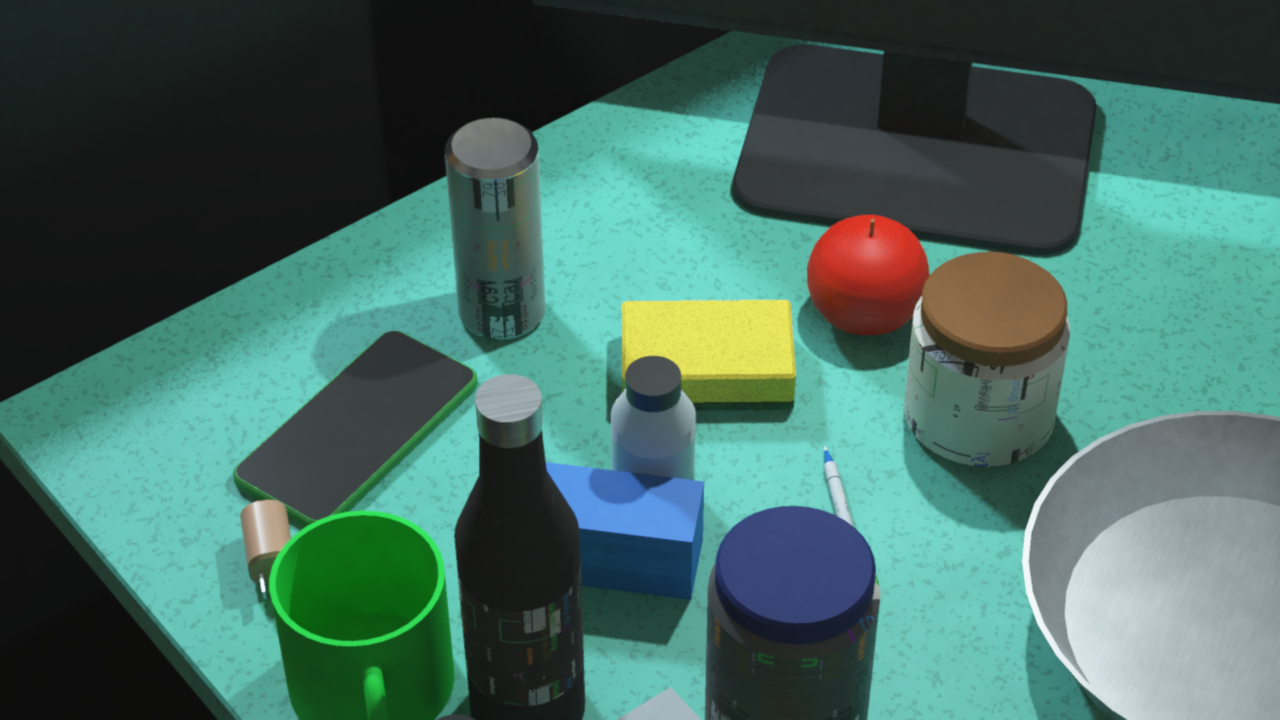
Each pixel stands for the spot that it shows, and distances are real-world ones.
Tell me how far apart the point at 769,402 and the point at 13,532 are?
58.7 cm

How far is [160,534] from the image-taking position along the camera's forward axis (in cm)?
132.1

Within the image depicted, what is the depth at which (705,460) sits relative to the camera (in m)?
1.358

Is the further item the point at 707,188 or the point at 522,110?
the point at 522,110

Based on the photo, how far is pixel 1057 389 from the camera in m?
1.333

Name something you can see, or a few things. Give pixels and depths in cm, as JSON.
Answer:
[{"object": "charger", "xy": [263, 537], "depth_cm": 128.4}, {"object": "bottle", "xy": [653, 422], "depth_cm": 126.8}]

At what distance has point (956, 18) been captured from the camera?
4.798ft

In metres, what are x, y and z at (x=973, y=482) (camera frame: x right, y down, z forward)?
(0.188, 0.069, 1.346)

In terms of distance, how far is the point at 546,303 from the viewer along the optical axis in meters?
1.450

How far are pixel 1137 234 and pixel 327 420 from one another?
51.8 centimetres

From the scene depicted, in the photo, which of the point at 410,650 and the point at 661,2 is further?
the point at 661,2

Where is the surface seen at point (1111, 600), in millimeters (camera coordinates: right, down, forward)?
(253, 129, 1280)

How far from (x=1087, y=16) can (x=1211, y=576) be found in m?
0.360

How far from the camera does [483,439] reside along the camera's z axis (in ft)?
3.548

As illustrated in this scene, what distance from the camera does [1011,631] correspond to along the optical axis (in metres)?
1.271

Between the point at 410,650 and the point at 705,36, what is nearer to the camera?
the point at 410,650

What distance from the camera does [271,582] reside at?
3.899 feet

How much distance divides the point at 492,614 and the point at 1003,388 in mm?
331
